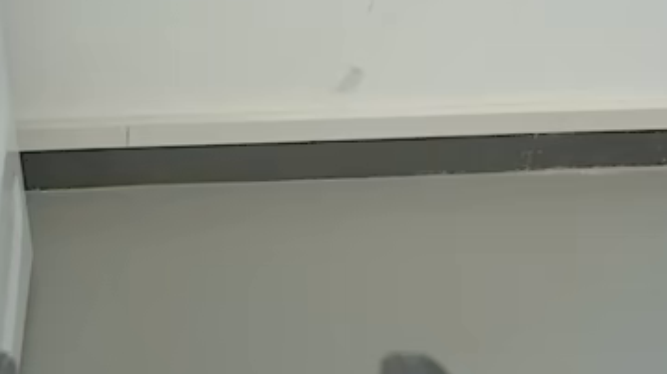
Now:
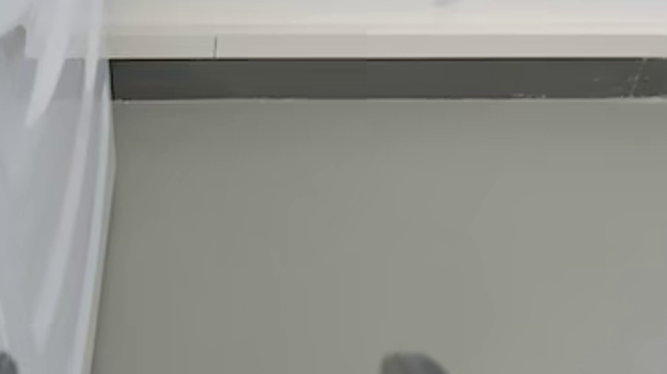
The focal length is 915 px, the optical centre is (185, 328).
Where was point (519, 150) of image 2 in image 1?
[424, 225]
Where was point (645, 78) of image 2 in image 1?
[540, 152]
